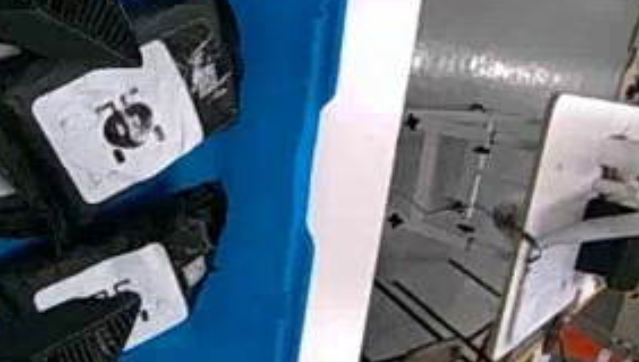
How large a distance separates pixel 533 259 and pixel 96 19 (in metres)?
1.034

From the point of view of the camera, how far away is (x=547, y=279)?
1.164 metres

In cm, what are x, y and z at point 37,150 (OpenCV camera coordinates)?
(-11.5, -1.2, 19.7)

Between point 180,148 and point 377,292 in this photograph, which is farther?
point 377,292

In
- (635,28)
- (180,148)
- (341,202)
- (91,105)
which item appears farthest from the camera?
(635,28)

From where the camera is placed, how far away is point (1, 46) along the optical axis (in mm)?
193

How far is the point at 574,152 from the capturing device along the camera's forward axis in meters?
1.111

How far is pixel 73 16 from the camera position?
141 mm

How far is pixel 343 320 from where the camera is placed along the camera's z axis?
492 mm

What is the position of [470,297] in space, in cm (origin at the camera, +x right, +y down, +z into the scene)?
(88.4, 68.8, 289.0)

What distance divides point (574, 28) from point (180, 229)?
330.2 centimetres

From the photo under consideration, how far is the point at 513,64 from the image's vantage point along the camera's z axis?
8.238ft

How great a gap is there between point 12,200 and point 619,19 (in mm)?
4234

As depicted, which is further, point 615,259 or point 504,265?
point 504,265

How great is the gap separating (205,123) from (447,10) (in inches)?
74.74

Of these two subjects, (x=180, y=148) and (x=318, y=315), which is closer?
(x=180, y=148)

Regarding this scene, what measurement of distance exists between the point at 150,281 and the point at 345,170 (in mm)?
218

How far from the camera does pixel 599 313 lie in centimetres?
661.3

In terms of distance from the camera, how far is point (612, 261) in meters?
1.259

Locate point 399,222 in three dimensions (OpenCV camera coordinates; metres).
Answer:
(0.214, 0.112, 1.314)

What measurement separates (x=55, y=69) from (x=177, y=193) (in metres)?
0.108

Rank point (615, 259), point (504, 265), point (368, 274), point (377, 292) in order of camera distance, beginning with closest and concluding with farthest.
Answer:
1. point (368, 274)
2. point (615, 259)
3. point (377, 292)
4. point (504, 265)

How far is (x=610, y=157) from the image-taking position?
1270 millimetres
